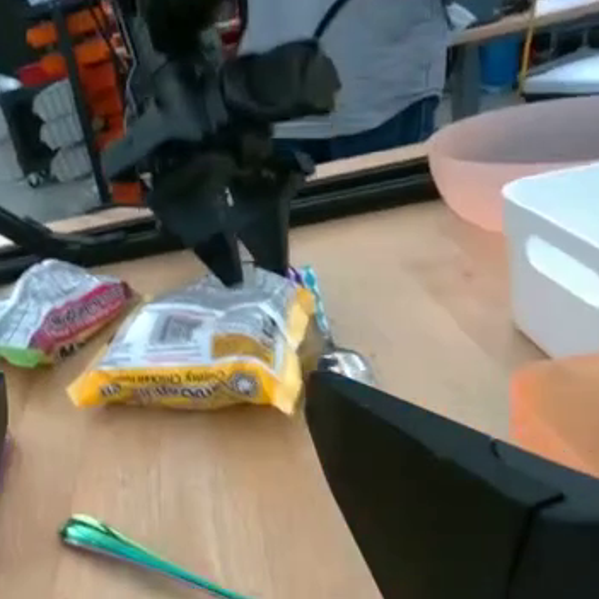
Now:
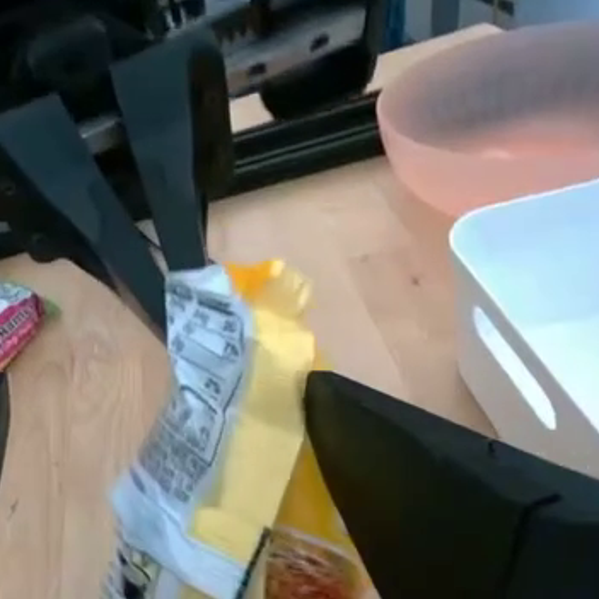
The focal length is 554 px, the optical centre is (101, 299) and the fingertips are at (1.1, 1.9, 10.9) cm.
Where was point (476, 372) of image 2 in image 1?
[527, 303]
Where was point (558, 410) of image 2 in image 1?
out of view
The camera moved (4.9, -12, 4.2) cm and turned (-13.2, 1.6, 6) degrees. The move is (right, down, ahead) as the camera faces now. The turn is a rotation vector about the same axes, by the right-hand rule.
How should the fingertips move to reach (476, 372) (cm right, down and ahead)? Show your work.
In image 1: (527, 303)
Lens distortion: small
Corrected for the turn = (527, 303) rotated by (13.2, -1.6, -6) degrees = (508, 130)
Disparity in y = 130 - 372 = -242 px
Pixels from centre = 130 - 299 = -169 px
Depth = (focal length × move down - pixels from centre × move ahead) / disparity = (554 × (-12) - (-169) × 4.2) / (-242) = (-6648 - (-709.8)) / (-242) = -5938.2 / (-242) = 24.5 cm
Right of the camera ≈ 16.8 cm
Down from the camera ≈ 3.3 cm
Offset = (right, down, depth) - fingertips = (16.8, 3.3, 24.5) - (1.1, 1.9, 10.9) = (15.7, 1.4, 13.6) cm
Would the fingertips close on that exact spot? no
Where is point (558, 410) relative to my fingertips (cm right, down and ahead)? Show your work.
In image 1: out of view, so can't triangulate
Estimated depth ≈ 18.3 cm
Right of the camera ≈ 15.3 cm
Down from the camera ≈ 3.7 cm
Offset = (right, down, depth) - fingertips = (15.3, 3.7, 18.3) - (1.1, 1.9, 10.9) = (14.2, 1.8, 7.4) cm
Would the fingertips close on that exact spot? no
